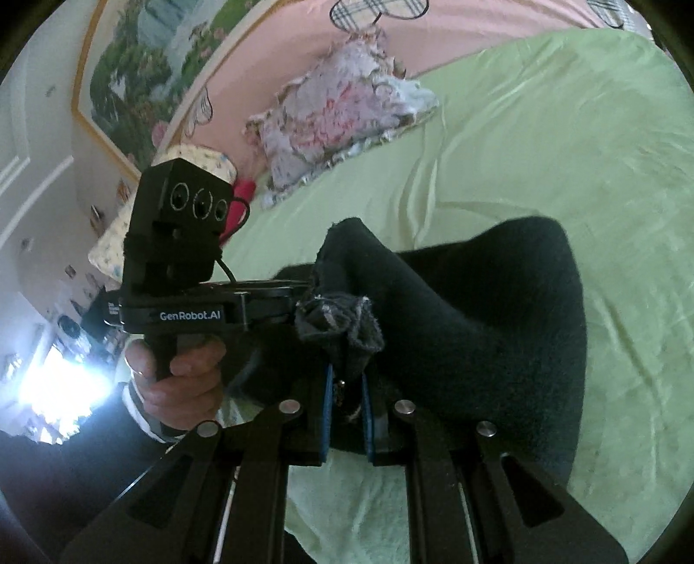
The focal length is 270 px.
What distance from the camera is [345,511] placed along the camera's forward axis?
11.1 cm

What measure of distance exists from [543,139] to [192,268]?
0.321 meters

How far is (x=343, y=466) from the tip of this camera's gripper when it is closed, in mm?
72

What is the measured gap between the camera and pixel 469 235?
0.570ft

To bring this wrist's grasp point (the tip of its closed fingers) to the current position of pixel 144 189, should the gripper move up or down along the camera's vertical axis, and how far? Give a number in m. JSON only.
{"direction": "up", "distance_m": 0.095}

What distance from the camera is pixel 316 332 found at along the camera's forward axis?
4.14 inches

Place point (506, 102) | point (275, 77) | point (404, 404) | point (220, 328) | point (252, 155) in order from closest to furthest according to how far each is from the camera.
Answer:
1. point (404, 404)
2. point (220, 328)
3. point (506, 102)
4. point (275, 77)
5. point (252, 155)

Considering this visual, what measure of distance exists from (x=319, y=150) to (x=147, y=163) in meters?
1.307

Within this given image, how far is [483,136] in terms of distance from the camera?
24.0 cm

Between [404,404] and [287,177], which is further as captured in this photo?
[287,177]

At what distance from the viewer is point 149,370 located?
13.1 centimetres

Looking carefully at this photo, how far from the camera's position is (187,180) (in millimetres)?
137

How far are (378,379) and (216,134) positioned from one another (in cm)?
84.7

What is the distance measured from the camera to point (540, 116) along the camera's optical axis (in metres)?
0.187

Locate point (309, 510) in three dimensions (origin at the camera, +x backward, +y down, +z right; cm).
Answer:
(-12.3, 14.2, -2.2)

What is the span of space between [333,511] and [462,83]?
1.944 ft

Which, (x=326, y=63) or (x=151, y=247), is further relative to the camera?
(x=326, y=63)

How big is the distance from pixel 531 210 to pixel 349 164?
36.8cm

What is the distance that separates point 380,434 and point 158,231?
0.496 feet

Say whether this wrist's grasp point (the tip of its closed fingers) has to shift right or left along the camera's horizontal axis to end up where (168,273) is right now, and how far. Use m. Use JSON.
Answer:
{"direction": "left", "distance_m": 0.110}

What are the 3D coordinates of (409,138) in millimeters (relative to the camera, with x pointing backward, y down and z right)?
(-370, -235, 105)

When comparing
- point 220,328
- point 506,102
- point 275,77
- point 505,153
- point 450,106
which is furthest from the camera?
point 275,77

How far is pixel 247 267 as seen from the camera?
1.493ft

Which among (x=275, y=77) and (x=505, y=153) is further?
(x=275, y=77)

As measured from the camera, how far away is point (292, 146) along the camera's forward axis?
1.693ft

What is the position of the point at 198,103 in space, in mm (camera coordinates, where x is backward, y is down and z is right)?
(-579, -554, -443)

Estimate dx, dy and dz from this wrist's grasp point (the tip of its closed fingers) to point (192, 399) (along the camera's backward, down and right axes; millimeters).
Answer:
(-20, 42, -105)
